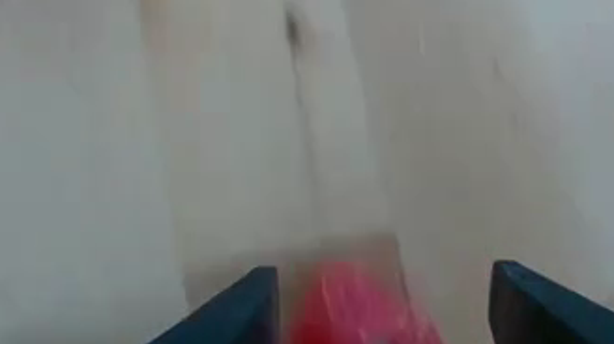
Q1. How far back from the lens is point (x=236, y=98)? Measure in cm. Tell me briefly.
A1. 13.6cm or so.

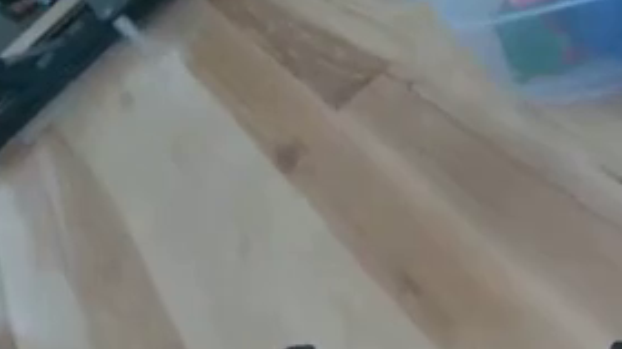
Q2. How far back from the lens is point (x=354, y=1)? Measure in cm. Tell me briefly.
A2. 44.8cm or so.

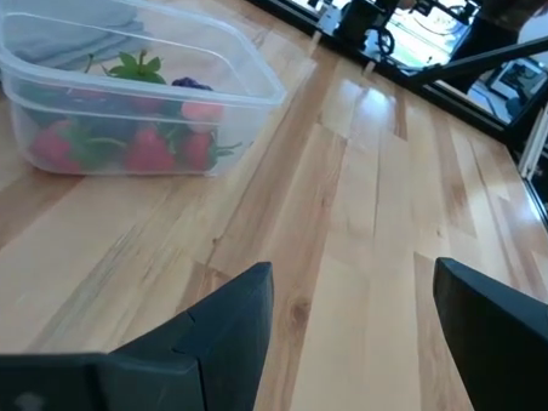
Q3. How far back from the lens is point (x=1, y=264)? Measure in cm. Tell me briefly.
A3. 21.6cm or so.

